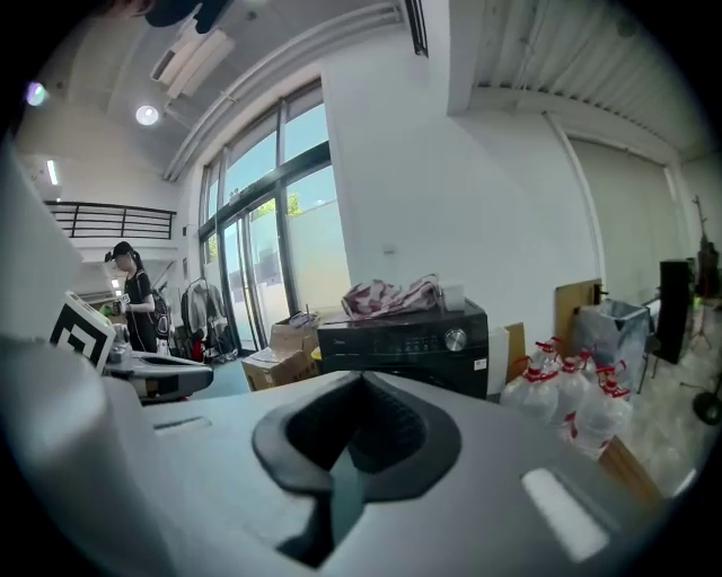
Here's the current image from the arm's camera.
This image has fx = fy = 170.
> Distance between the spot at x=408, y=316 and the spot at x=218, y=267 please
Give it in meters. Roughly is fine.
About 3.4 m.
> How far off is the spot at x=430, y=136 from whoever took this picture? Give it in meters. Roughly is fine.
1.1 m.
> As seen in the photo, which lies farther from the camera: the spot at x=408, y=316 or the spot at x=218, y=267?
Farther: the spot at x=218, y=267
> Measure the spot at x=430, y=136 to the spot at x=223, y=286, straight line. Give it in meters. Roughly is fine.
Roughly 3.5 m in a straight line.
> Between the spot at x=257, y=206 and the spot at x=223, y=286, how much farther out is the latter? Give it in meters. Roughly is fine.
0.4 m more distance.
